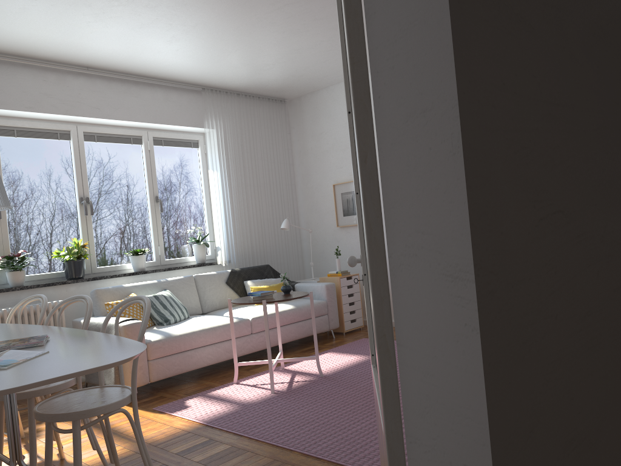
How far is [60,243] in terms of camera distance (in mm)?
5093

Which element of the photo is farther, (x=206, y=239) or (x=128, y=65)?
(x=206, y=239)

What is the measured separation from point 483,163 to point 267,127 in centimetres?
626

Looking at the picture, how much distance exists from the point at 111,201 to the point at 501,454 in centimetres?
546

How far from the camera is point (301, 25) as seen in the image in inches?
180

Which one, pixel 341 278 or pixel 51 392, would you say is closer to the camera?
pixel 51 392

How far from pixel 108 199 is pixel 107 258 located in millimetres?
604

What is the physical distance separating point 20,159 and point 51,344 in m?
3.28

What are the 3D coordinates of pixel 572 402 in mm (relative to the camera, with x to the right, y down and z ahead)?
(338, 207, 694)

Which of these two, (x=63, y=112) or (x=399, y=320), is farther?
(x=63, y=112)

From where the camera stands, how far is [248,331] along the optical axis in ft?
16.0

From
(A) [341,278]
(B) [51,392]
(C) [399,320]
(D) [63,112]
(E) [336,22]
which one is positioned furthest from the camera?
(A) [341,278]

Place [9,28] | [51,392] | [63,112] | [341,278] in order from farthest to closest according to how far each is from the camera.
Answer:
1. [341,278]
2. [63,112]
3. [9,28]
4. [51,392]

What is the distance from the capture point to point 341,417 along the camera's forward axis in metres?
3.26

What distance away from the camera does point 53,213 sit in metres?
5.06

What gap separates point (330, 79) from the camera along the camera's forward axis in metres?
6.23

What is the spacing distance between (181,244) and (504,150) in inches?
225

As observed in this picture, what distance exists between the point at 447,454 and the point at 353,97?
0.39 metres

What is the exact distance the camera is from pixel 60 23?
13.4 feet

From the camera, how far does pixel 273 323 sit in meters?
5.11

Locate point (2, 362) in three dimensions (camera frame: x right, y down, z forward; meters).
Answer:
(-1.09, 0.42, 1.90)

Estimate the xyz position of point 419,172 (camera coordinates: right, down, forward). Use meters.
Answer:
(0.11, -0.07, 0.56)

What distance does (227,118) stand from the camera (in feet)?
20.3
